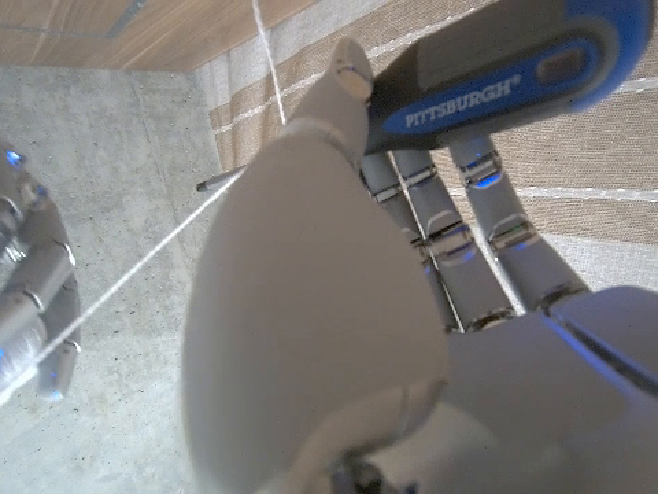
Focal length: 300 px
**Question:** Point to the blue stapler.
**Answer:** not in frame

**Question:** In this image, is the spot at (8, 40) over 30 centimetres away from the camera? True or false?
**Answer:** true

**Question:** distance from the screwdriver near (507, 76) to the spot at (561, 106)?
**Answer:** 1.8 centimetres

**Question:** Are the camera and the spot at (432, 110) less than 6 centimetres apart? True or false?
**Answer:** false

